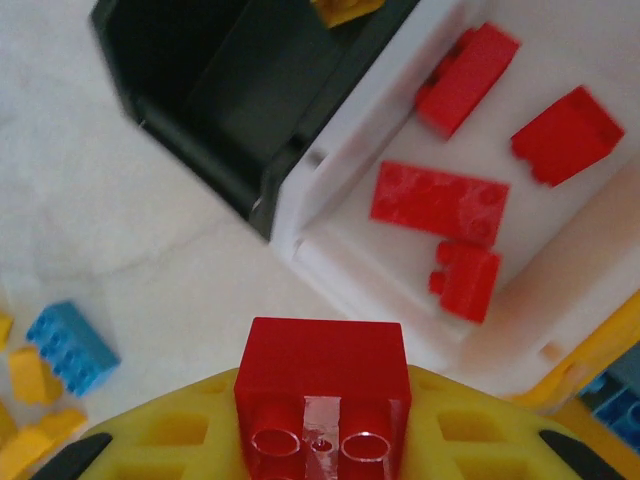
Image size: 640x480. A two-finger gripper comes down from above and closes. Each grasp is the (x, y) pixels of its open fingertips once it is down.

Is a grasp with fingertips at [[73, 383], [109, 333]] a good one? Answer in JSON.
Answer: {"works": true}

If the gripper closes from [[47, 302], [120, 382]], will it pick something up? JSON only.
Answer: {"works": true}

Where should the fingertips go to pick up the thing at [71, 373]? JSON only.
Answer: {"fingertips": [[42, 306], [123, 385]]}

